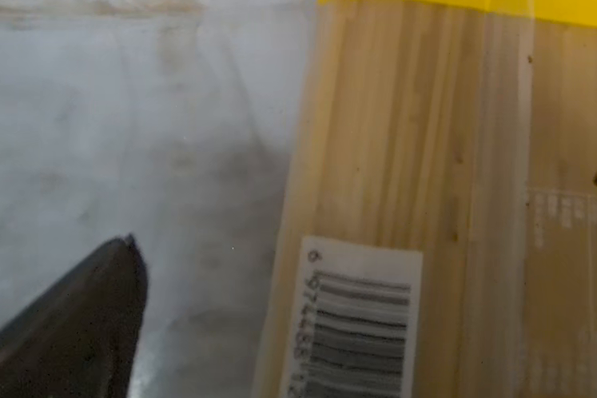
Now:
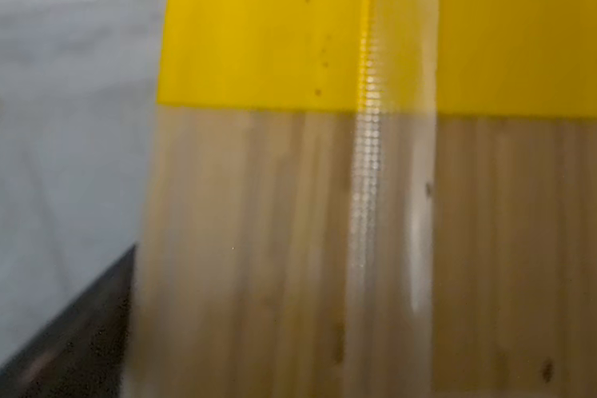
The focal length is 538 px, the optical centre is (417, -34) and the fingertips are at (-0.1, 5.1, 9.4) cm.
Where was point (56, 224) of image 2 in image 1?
[249, 97]
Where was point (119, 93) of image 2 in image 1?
[295, 7]
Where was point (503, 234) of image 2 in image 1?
[565, 92]
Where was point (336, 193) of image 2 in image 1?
[465, 57]
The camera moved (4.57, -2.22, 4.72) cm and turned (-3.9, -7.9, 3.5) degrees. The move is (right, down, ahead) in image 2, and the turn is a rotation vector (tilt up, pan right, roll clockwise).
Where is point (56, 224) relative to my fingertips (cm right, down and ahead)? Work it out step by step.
Same point in image 1: (249, 97)
Lens distortion: small
Without the rotation = (249, 97) rotated by (3.9, 7.9, -3.5) degrees = (336, 63)
Parallax in x = 336 − 56 = 280 px
Pixels from centre = 336 − 417 = -81 px
Depth = (focal length × move right − pixels from centre × move ahead) ÷ parallax = (538 × 4.57 − (-81) × 4.72) ÷ 280 = (2458.66 − (-382.32)) ÷ 280 = 2840.98 ÷ 280 = 10.1 cm
Right of the camera ≈ -6.8 cm
Down from the camera ≈ 4.5 cm
Offset = (right, down, depth) − fingertips = (-6.8, 4.5, 10.1) − (-0.1, 5.1, 9.4) = (-6.7, -0.6, 0.7) cm
Would the fingertips close on that exact spot? no
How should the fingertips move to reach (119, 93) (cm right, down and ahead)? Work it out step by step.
Same point in image 1: (295, 7)
Lens distortion: small
Without the rotation = (295, 7) rotated by (3.9, 7.9, -3.5) degrees = (373, -25)
Parallax in x = 373 − 119 = 254 px
Pixels from centre = 373 − 417 = -44 px
Depth = (focal length × move right − pixels from centre × move ahead) ÷ parallax = (538 × 4.57 − (-44) × 4.72) ÷ 254 = (2458.66 − (-207.68)) ÷ 254 = 2666.34 ÷ 254 = 10.5 cm
Right of the camera ≈ -5.8 cm
Down from the camera ≈ 2.3 cm
Offset = (right, down, depth) − fingertips = (-5.8, 2.3, 10.5) − (-0.1, 5.1, 9.4) = (-5.7, -2.8, 1.1) cm
Would the fingertips close on that exact spot? no
